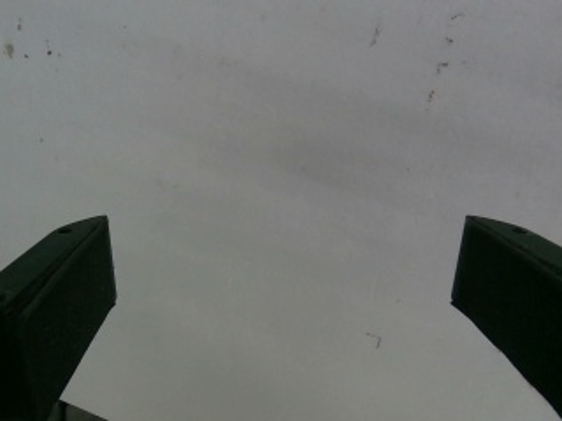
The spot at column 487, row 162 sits 15.5 cm from the camera.
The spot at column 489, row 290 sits 8.7 cm from the camera.
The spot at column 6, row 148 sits 18.6 cm from the camera.
